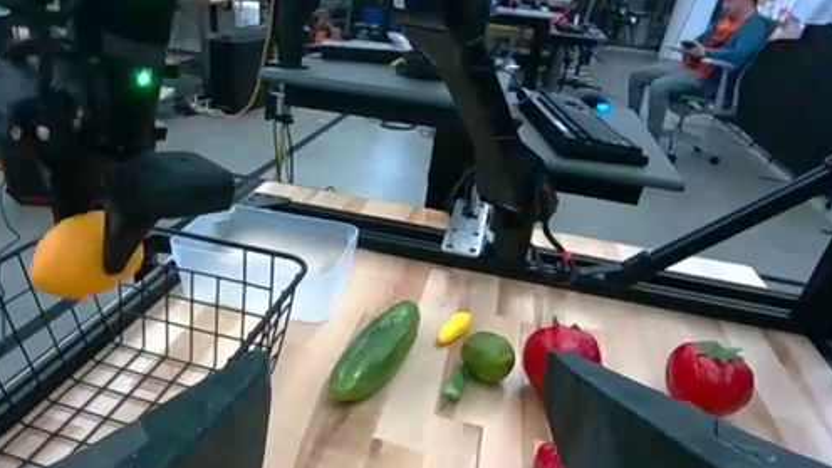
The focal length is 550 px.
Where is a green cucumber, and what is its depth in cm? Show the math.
Position in the image: (376, 351)
Edges: (357, 335), (395, 373)
Span in the image = √((395 − 357)² + (373 − 335)²) = 54 px
Physical span ≈ 4.9 cm
Depth = focal length × physical span ÷ span in the image = 550 × 4.9 ÷ 54 = 49.9 cm
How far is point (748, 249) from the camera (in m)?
2.961
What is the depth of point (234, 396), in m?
0.084
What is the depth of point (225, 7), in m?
4.831
